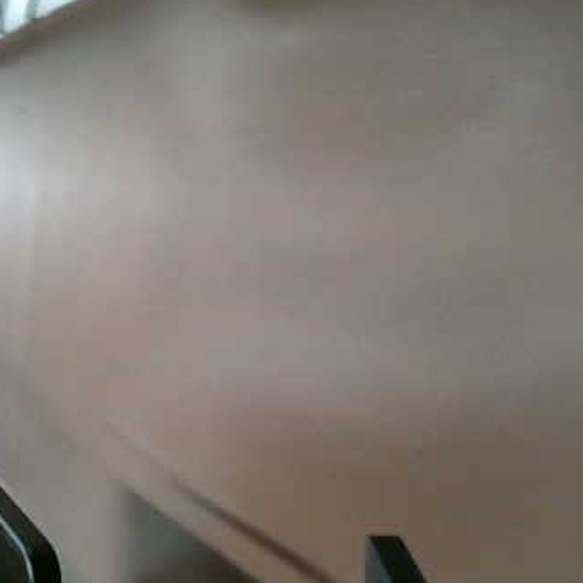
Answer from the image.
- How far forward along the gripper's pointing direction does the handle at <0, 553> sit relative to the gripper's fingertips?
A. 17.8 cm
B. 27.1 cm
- A.
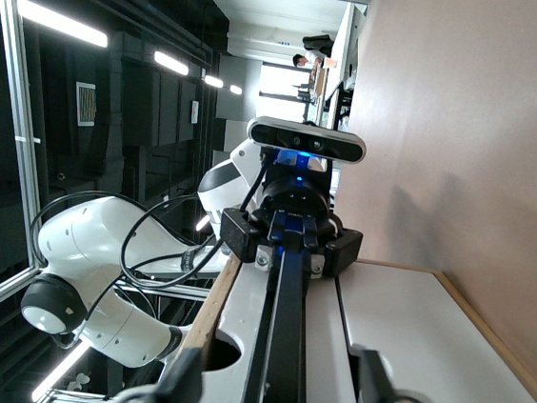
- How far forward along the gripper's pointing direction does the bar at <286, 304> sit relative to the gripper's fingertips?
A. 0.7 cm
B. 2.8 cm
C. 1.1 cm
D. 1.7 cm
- B.
